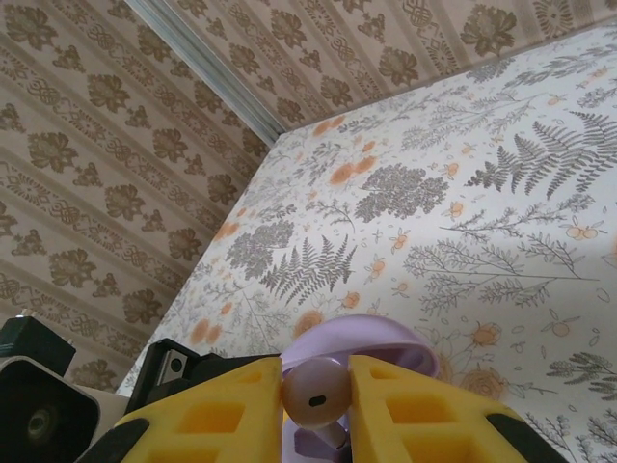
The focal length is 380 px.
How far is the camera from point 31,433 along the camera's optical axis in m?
0.099

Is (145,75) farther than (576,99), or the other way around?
(145,75)

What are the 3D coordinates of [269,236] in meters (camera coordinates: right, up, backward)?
(-0.064, -0.009, -0.577)

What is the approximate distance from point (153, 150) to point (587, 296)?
703 mm

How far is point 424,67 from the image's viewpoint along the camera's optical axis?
0.567 m

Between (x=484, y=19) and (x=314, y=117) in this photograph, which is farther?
(x=314, y=117)

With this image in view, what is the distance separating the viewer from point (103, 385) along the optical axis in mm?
658

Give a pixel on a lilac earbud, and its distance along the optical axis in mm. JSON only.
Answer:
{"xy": [312, 397], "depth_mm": 84}

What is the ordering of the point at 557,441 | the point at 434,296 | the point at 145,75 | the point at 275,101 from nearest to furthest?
the point at 557,441
the point at 434,296
the point at 145,75
the point at 275,101

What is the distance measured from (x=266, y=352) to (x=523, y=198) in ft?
0.990

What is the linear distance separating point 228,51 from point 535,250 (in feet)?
2.199

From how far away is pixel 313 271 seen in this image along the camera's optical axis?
1.483 feet

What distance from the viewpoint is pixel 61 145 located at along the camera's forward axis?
2.037ft

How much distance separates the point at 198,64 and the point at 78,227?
0.390 meters

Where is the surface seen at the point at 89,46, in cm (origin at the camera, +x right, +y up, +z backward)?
(-38.6, 32.0, -64.6)

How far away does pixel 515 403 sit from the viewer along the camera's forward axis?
0.773 ft

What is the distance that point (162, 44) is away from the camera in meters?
0.726

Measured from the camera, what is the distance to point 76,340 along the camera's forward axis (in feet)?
2.077
